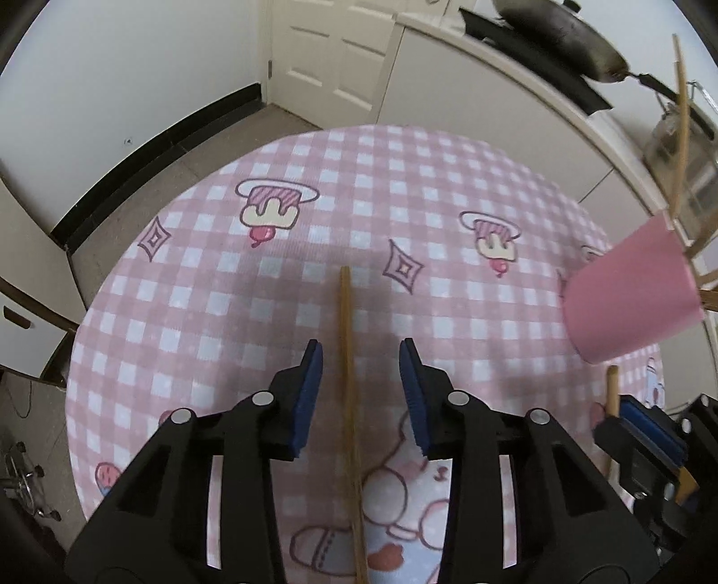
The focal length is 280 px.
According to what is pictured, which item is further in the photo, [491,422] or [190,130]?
[190,130]

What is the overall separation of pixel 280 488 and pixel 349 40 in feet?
4.009

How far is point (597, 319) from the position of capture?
0.136 meters

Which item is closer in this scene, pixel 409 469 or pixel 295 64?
pixel 409 469

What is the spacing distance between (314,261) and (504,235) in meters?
0.137

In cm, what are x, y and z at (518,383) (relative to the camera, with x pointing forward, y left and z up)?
(13.8, -9.4, -6.3)

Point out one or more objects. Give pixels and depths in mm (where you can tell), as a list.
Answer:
- dark wok (560, 32)
- white door (332, 49): 854 mm
- white counter (493, 76): 281 mm
- pink checked cloth (224, 314): 127 mm

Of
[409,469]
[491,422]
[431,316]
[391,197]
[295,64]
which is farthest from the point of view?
[295,64]

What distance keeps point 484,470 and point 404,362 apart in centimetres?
5.9

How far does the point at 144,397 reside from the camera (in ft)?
0.321

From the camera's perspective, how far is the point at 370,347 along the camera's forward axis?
0.438ft

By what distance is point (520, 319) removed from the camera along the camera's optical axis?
0.513 feet

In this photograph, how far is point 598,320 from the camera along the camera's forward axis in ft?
0.441

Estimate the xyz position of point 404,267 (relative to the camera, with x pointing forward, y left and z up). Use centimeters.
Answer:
(15.7, -2.5, 0.5)

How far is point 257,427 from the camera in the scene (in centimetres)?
6.4

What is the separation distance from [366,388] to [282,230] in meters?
0.097

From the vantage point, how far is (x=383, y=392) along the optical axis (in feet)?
0.411

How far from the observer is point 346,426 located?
0.115 metres
